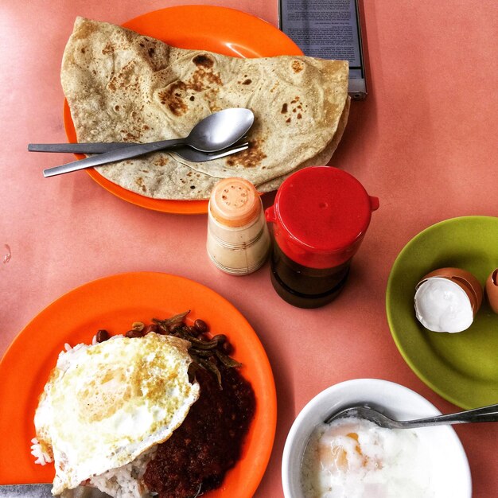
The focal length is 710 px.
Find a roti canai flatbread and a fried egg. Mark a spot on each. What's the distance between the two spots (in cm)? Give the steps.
Roti canai flatbread: at (192, 91), depth ≈ 64.0 cm
Fried egg: at (112, 403), depth ≈ 51.4 cm
Difference in the image plane ≈ 25.9 cm
Depth difference = 64.0 − 51.4 = 12.6 cm
Total distance = √(difference in the image plane² + depth difference²) = √(25.9² + 12.6²) = 28.8 cm
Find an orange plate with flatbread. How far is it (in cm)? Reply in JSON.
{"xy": [197, 36], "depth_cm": 66.6}
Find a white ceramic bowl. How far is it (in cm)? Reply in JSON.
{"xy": [399, 409], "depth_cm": 48.6}
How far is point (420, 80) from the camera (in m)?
0.67
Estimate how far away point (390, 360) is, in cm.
56.6
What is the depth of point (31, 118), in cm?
65.9
